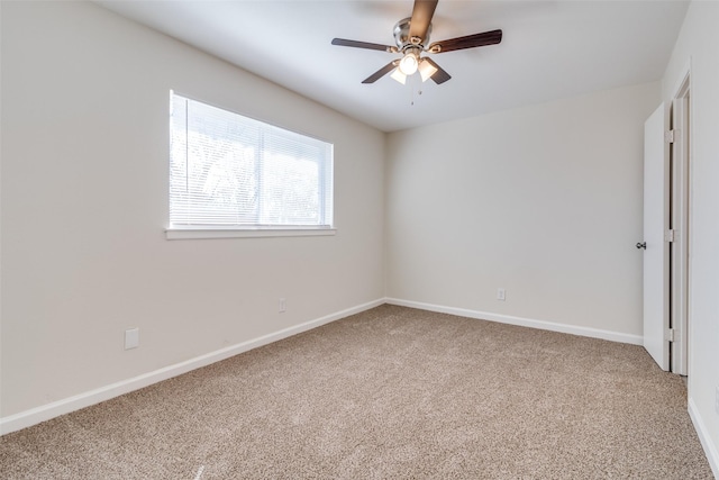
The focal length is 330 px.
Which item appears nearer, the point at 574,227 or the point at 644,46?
the point at 644,46

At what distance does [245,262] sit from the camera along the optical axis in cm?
285

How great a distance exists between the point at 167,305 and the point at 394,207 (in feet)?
9.84

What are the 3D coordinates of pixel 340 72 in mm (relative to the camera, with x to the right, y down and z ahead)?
(-156, -1412, 2811)

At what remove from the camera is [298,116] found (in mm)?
3320

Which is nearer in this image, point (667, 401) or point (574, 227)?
point (667, 401)

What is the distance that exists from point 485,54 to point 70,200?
289 cm

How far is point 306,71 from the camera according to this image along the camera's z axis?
9.21ft

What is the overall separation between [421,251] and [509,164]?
1446 mm

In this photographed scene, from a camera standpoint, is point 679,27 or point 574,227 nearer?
point 679,27

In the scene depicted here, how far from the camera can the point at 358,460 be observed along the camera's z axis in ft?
4.95

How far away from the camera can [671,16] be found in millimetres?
2023

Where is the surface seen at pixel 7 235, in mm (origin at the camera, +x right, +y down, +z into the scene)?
(-1792, -23, 1695)

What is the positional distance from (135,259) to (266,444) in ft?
4.75

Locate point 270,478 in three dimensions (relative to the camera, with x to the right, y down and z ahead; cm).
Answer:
(-37, 100, 140)

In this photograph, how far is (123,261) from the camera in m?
2.12

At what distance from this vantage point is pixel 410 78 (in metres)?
2.92

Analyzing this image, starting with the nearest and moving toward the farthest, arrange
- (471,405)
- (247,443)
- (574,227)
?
(247,443), (471,405), (574,227)

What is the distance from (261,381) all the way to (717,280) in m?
2.50

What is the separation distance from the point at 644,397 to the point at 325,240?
2.86 meters

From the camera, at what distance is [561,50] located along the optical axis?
242 centimetres

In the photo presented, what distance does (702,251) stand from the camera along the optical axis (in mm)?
1645

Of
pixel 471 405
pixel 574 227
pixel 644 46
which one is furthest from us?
pixel 574 227
